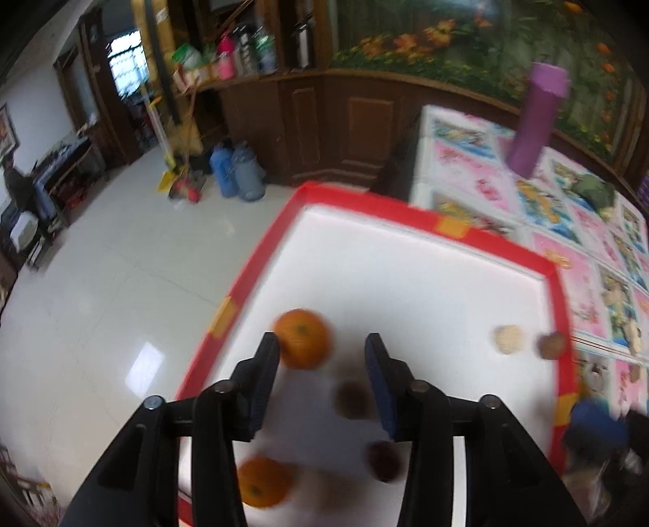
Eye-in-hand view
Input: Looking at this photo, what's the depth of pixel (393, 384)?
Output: about 7.9 centimeters
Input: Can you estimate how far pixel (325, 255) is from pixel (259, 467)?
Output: about 15.6 centimeters
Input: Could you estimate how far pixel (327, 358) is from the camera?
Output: about 15.1 centimeters
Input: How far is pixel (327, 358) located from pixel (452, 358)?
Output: about 8.6 centimeters
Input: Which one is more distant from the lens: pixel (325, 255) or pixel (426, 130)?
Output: pixel (426, 130)
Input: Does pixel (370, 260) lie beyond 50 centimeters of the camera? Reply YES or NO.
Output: NO
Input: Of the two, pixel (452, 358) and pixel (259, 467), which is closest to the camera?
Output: pixel (259, 467)
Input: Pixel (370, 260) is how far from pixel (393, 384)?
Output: about 12.7 centimeters
